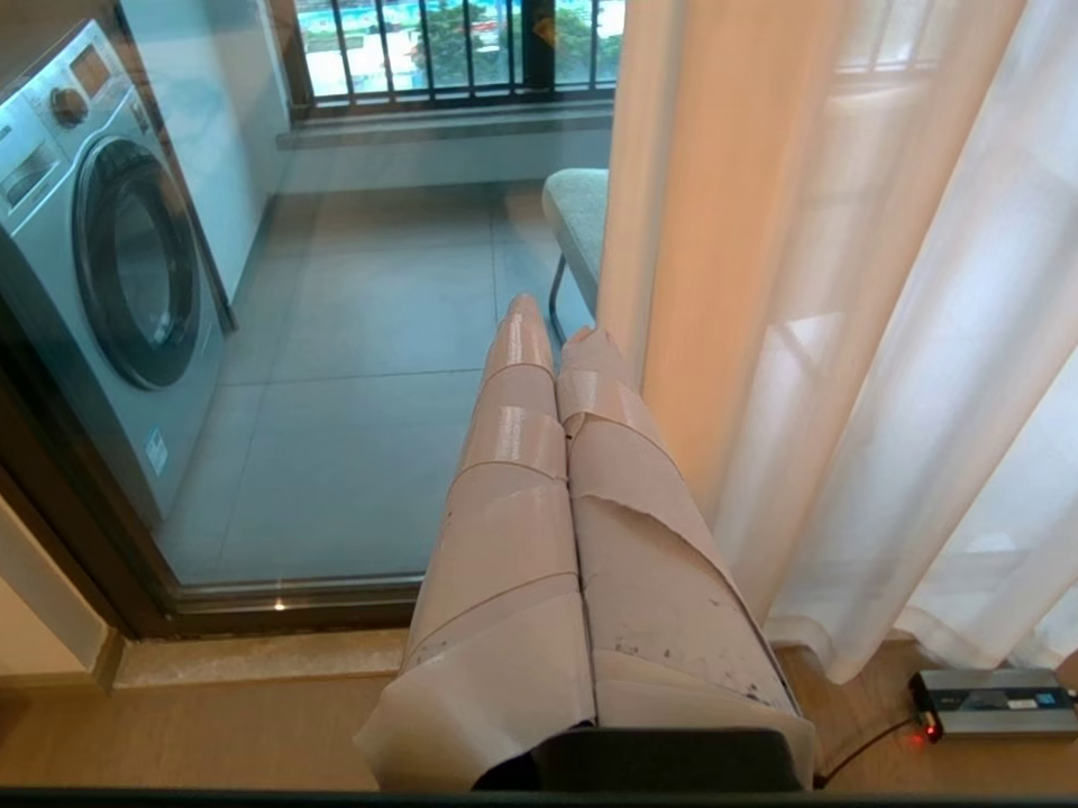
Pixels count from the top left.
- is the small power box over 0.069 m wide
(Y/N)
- Y
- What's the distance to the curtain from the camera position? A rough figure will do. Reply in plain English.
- The curtain sits about 0.66 m away.
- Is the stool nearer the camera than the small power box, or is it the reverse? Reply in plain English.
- The stool is closer.
